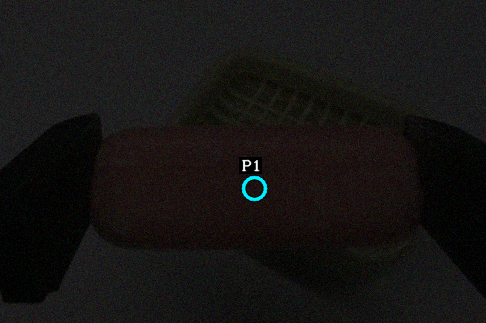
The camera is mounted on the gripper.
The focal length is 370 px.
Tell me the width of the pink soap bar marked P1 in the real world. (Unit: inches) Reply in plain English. Side to side, the width of the pink soap bar marked P1 is about 1.1 in.
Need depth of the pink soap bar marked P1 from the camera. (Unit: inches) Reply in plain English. The distance between the lens and the pink soap bar marked P1 is 3.2 in.
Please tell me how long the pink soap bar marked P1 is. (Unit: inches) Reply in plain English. In the real world, the longest dimension of the pink soap bar marked P1 is about 2.9 in.
